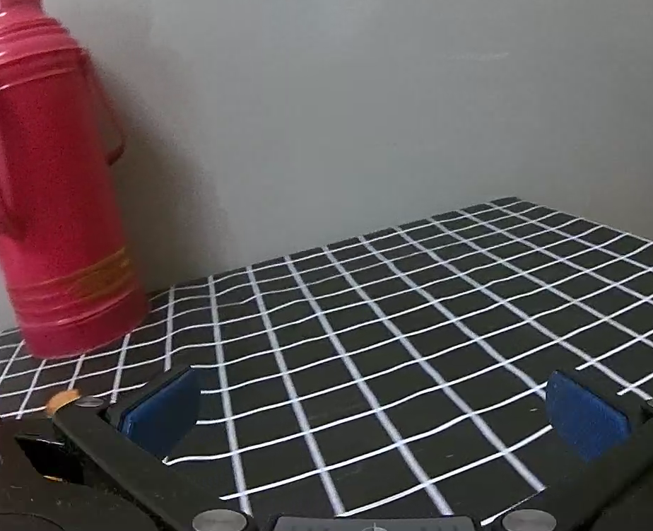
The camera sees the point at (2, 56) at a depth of 0.381 metres.
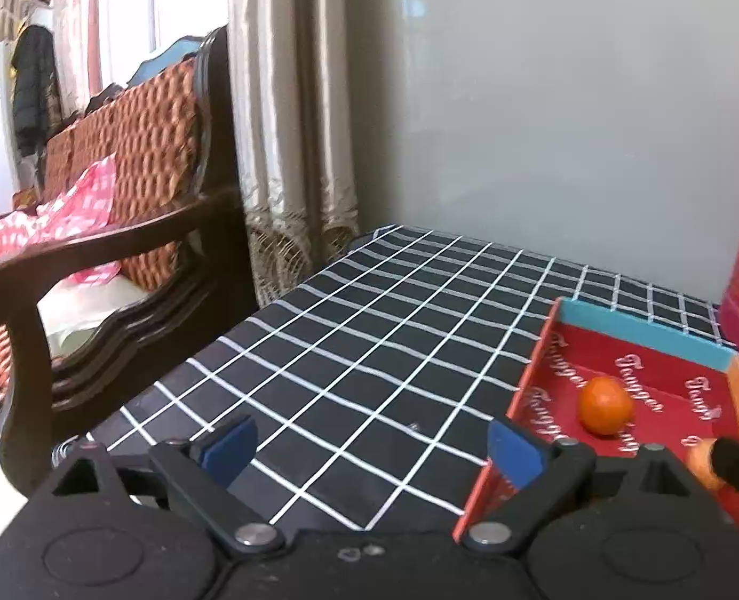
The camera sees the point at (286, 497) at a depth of 0.207 metres.
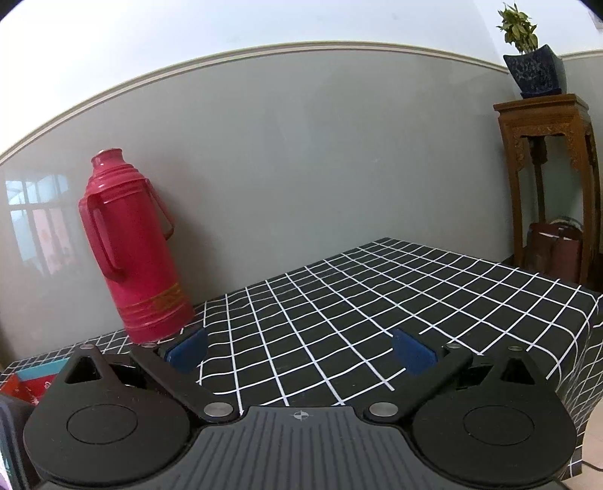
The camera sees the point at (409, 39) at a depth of 0.639 metres.
